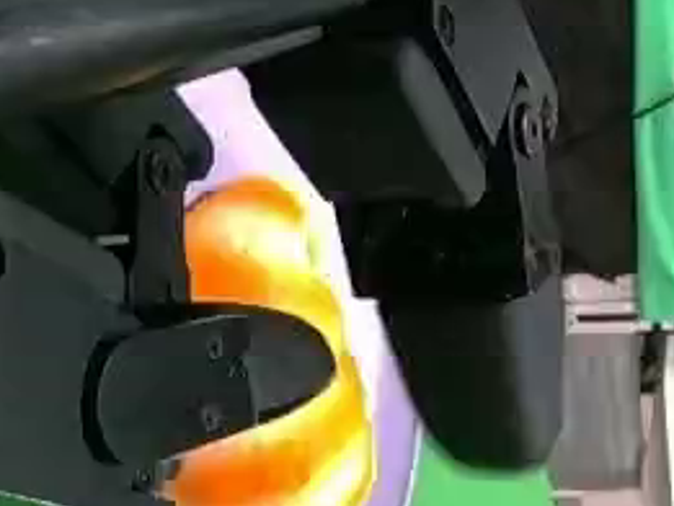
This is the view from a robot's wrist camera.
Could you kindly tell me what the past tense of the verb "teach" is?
The past tense of "teach" is "taught".
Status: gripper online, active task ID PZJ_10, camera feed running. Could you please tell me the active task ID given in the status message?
The active task ID is PZJ_10.
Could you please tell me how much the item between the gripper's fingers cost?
I'm sorry, but I can't tell its price from a photo.
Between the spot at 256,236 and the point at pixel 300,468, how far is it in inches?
about 2.5 in
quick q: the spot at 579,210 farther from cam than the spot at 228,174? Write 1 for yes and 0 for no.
1
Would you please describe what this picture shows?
A black robotic gripper is seen up close with its fingers around a shiny orange and yellow item against a pale purple and white area, with some green visible nearby.
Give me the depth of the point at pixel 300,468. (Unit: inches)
about 10.2 in
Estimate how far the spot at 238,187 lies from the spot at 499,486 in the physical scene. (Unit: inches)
about 14.7 in
